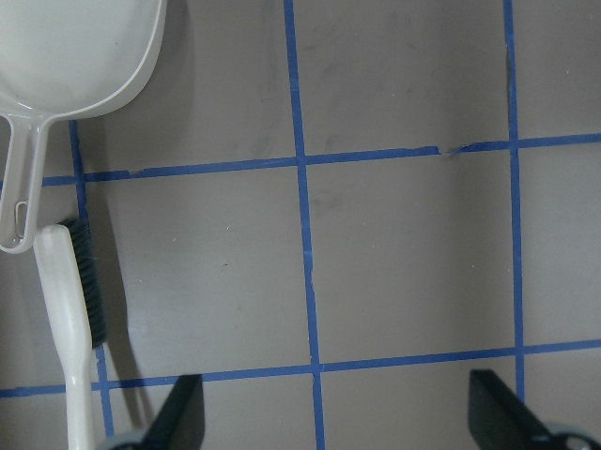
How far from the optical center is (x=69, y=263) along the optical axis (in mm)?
430

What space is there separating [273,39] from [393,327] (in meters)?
0.346

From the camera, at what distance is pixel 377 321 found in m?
0.499

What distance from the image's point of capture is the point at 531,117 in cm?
48.0

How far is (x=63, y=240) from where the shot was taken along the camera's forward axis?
1.402 feet

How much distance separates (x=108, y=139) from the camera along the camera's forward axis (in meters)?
0.474

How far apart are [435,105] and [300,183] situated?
170 millimetres

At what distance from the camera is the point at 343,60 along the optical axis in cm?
47.0

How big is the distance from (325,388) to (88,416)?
250 mm

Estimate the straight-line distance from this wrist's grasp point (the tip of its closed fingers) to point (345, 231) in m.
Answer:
0.334

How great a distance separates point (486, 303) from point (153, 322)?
380 millimetres

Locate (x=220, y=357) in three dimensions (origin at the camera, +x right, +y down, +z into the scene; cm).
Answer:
(-9.3, 15.1, 49.9)

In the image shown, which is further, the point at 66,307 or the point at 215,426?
the point at 215,426

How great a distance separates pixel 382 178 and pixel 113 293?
0.328 meters

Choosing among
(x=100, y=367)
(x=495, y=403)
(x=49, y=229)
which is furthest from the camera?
(x=100, y=367)

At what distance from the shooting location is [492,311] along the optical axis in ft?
1.642

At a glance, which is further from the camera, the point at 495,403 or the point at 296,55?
the point at 296,55

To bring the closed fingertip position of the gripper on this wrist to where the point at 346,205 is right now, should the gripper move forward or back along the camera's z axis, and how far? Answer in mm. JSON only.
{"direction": "forward", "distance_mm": 325}

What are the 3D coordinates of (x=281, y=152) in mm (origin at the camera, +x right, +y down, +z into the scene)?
(-22, -81, 478)

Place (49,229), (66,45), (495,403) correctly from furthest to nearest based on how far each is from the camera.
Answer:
1. (66,45)
2. (49,229)
3. (495,403)

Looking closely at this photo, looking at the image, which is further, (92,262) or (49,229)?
(92,262)

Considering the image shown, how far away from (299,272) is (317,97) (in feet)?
0.635

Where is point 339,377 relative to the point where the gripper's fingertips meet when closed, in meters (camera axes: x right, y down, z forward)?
(0.031, 0.117, 0.344)

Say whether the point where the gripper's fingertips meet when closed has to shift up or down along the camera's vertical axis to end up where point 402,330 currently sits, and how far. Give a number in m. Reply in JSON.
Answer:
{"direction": "down", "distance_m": 0.062}

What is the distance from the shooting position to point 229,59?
46.8 centimetres

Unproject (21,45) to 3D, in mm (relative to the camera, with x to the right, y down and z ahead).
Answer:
(-299, -193, 461)

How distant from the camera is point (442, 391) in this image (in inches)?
20.01
